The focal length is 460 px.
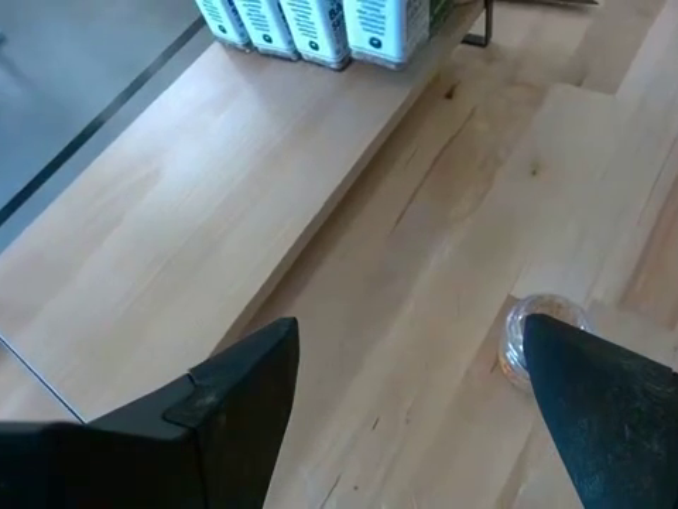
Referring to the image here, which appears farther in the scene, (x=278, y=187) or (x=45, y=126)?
(x=45, y=126)

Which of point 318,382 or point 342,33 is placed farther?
point 342,33

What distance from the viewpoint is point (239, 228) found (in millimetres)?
293

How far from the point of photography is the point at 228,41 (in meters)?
0.38

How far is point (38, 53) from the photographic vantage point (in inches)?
89.43

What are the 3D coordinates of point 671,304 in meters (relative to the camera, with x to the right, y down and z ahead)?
(0.187, 0.028, 0.244)

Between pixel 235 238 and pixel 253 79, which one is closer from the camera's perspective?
pixel 235 238

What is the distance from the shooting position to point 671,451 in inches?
2.31

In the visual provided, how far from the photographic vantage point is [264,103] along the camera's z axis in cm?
34.6

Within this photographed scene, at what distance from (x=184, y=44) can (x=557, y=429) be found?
2224 millimetres

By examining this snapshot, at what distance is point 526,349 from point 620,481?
3.8 centimetres

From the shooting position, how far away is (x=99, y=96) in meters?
1.96

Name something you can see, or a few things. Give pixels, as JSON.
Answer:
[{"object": "loose jar", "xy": [517, 344]}]

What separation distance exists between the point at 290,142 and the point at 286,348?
24.6cm

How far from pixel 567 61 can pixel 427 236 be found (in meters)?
0.19

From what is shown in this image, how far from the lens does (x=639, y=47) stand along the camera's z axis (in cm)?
33.9

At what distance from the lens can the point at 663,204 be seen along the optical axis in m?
0.27

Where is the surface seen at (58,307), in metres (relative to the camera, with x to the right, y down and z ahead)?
(-0.177, 0.034, 0.297)
